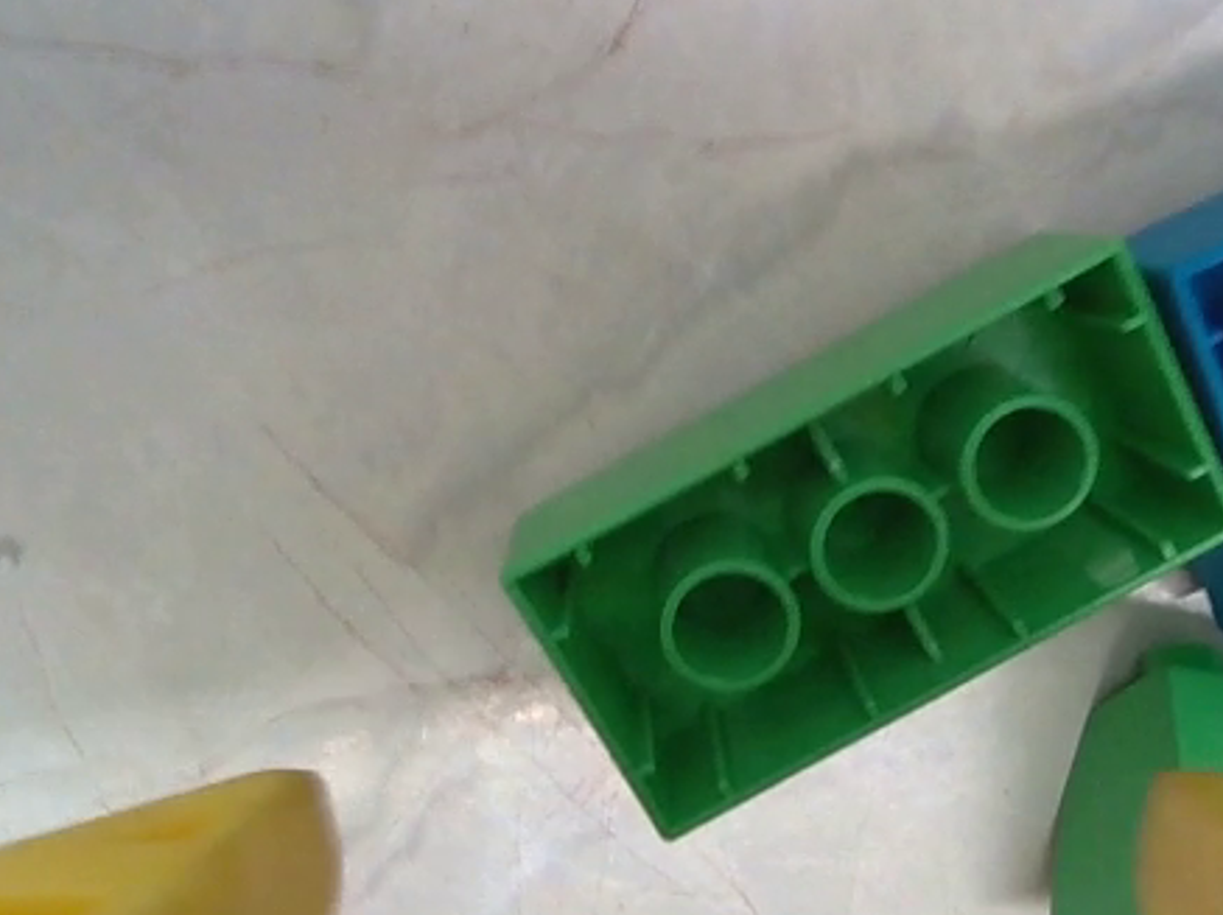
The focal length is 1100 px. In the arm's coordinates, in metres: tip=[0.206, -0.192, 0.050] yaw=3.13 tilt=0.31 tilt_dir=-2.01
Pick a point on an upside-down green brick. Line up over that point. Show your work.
Upside-down green brick: pixel (871, 541)
Going straight down, the gripper lands at: (712, 737)
Error right in the picture ≈ 0.017 m
Error up in the picture ≈ 0.018 m
Picture right, in the arm's axes = (cos(yaw), sin(yaw)) = (cos(3.13), sin(3.13)) = (-1.000, 0.012)
Picture up, in the arm's axes = (-sin(yaw), cos(yaw)) = (-0.012, -1.000)
Move = error right × picture right + error up × picture up = 0.017 × (-1.000, 0.012) + 0.018 × (-0.012, -1.000) = (-0.017, -0.018) m
Target = tip + move = (0.206, -0.192) + (-0.017, -0.018) = (0.189, -0.210) m
Length of the move = √((-0.017)² + (-0.018)²) = 0.025 m
Lined up to begin with (within 0.02 m)? 0.025 ≥ 0.02, so no
